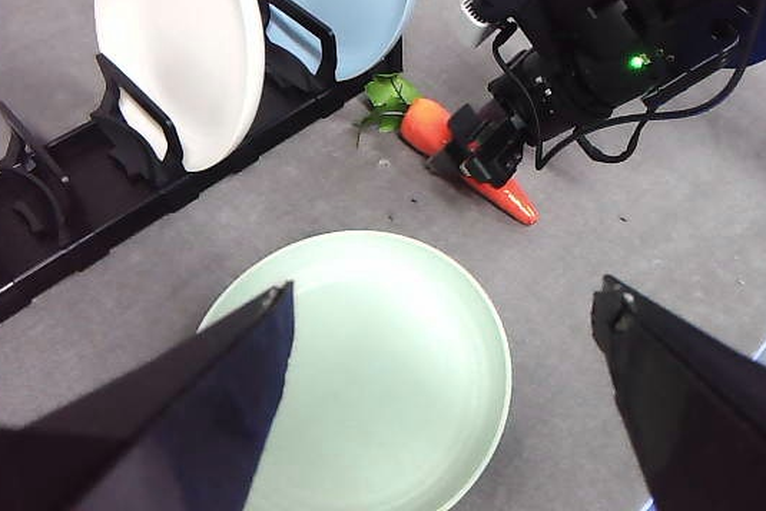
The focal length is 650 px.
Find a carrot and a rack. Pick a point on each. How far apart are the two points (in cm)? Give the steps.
Carrot: pixel (425, 123), depth ≈ 51.9 cm
Rack: pixel (62, 199), depth ≈ 46.7 cm
Offset in the image plane ≈ 26.4 cm
Depth offset = 51.9 - 46.7 = 5.2 cm
Straight-line distance = √(offset in the image plane² + depth offset²) = √(26.4² + 5.2²) = 26.9 cm
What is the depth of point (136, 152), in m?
0.504
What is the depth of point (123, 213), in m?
0.468
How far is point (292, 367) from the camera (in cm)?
41.9
